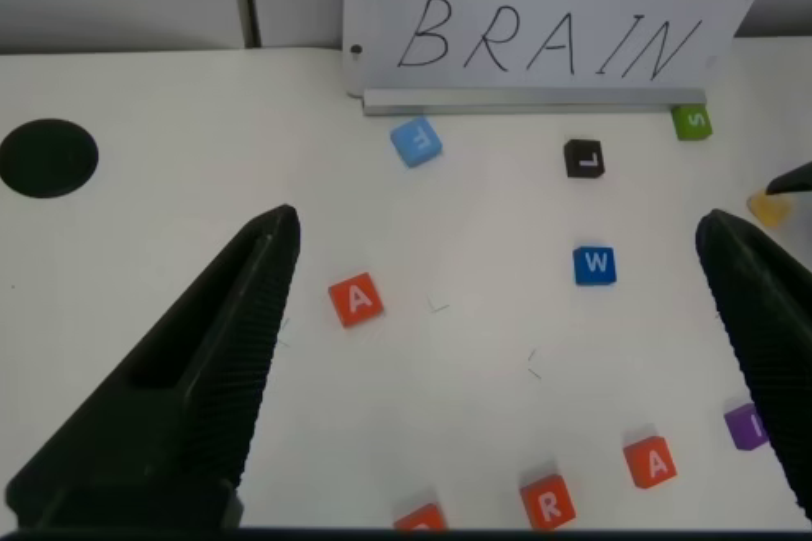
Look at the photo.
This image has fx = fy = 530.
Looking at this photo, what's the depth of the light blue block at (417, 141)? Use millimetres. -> ~417 mm
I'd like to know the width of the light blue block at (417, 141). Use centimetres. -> ~3.3 cm
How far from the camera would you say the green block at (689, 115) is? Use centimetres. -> ~49.9 cm
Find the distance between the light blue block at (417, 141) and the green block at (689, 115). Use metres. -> ~0.269 m
